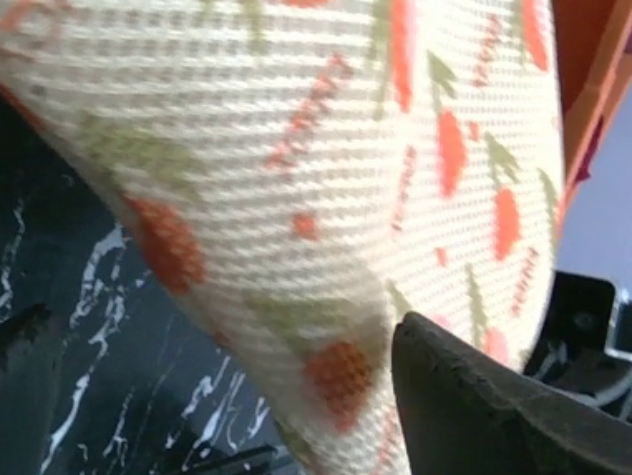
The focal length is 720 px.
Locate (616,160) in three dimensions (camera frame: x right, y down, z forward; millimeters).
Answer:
(293, -76, 744)

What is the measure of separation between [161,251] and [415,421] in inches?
2.20

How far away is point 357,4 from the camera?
0.432 feet

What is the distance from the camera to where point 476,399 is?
4.09 inches

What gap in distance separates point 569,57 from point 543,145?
0.17 metres

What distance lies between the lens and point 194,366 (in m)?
0.33

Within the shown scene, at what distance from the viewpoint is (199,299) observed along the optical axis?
0.429 feet

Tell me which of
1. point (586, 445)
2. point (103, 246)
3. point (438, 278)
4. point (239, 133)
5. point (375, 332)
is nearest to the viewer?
point (586, 445)

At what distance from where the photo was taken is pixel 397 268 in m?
0.16

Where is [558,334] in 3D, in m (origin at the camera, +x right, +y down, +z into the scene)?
(0.113, 0.046, 0.354)

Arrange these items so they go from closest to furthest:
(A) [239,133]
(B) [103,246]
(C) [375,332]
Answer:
1. (A) [239,133]
2. (C) [375,332]
3. (B) [103,246]

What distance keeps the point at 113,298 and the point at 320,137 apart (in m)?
0.14

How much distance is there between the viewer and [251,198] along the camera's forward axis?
0.402 feet

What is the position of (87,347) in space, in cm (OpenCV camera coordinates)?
(-8.0, 3.9, 24.3)

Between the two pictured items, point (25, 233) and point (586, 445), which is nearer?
point (586, 445)

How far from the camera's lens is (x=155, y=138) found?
0.359 ft

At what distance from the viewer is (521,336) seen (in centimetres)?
22.7

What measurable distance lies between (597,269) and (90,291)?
61.0 centimetres

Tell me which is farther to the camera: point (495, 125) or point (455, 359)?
point (495, 125)

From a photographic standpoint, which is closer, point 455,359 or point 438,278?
point 455,359

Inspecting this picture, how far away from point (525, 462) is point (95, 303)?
17.8 centimetres

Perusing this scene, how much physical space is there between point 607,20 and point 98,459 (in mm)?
294

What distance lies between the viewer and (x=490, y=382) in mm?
106
